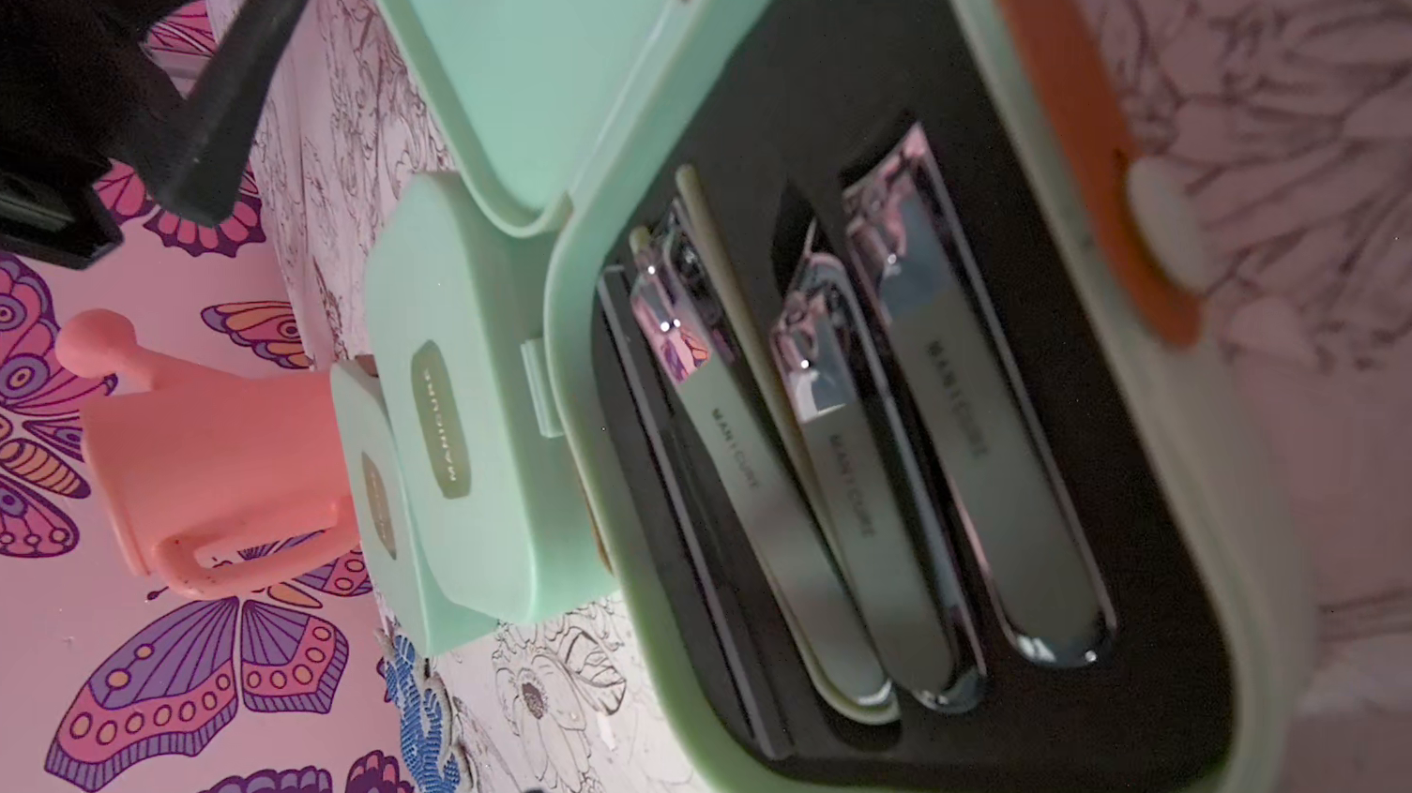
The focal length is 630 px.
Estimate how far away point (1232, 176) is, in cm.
6.1
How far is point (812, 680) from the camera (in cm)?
10.1
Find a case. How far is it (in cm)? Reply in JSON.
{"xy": [610, 51], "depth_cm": 10.6}
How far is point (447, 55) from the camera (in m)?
0.14
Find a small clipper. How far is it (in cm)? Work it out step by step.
Position in the image: (917, 270)
Opposite edges: (876, 166), (1072, 665)
Apparent span = sqrt((1072 - 876)^2 + (665 - 166)^2) = 536 px
Actual span ≈ 5.6 cm
Distance = focal length * actual span / apparent span = 630 * 5.6 / 536 = 6.6 cm
